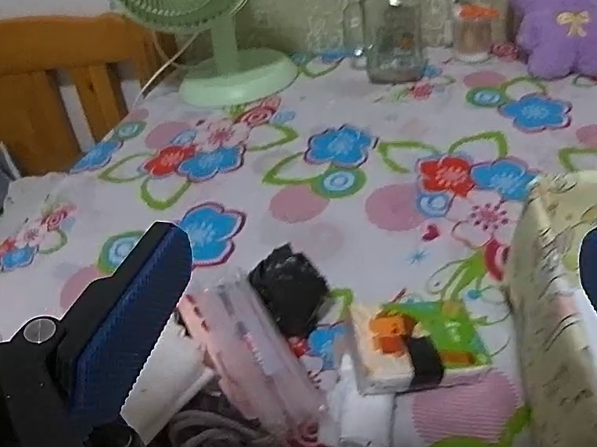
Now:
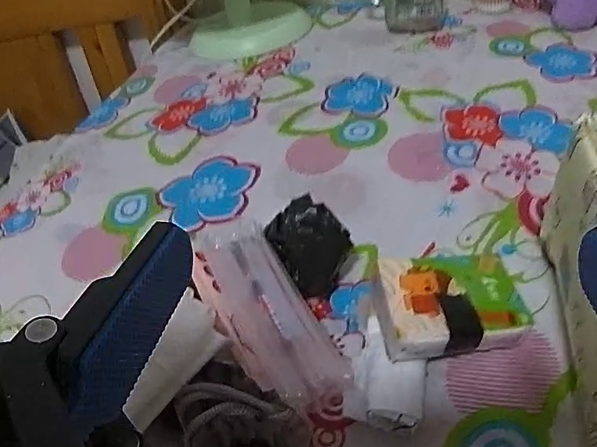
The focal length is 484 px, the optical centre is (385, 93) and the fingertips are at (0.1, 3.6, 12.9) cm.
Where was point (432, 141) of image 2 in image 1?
[407, 192]
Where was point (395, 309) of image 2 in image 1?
[364, 349]
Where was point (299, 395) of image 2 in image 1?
[279, 423]
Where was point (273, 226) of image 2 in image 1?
[256, 272]
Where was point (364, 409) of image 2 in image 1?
[337, 437]
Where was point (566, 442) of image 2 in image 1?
out of view
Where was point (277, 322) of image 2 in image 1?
[260, 359]
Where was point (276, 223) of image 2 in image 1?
[259, 270]
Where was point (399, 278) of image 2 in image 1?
[369, 322]
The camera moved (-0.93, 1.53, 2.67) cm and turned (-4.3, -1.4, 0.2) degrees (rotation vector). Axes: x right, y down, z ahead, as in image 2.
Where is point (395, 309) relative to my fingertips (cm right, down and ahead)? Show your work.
In image 1: (364, 349)
Lens distortion: too large to triangulate
Estimated depth: about 20.9 cm
Right of the camera: about 0.5 cm
Down from the camera: about 10.0 cm
Offset = (right, down, depth) - fingertips = (0.5, 10.0, 20.9) - (0.1, 3.6, 12.9) = (0.4, 6.4, 8.0) cm
Between the fingers? no
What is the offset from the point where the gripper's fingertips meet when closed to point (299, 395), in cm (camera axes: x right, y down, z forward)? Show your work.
In image 1: (279, 423)
Lens distortion: too large to triangulate
Estimated depth: about 18.1 cm
Right of the camera: about -3.8 cm
Down from the camera: about 13.3 cm
Offset = (right, down, depth) - fingertips = (-3.8, 13.3, 18.1) - (0.1, 3.6, 12.9) = (-3.9, 9.7, 5.2) cm
Between the fingers? no
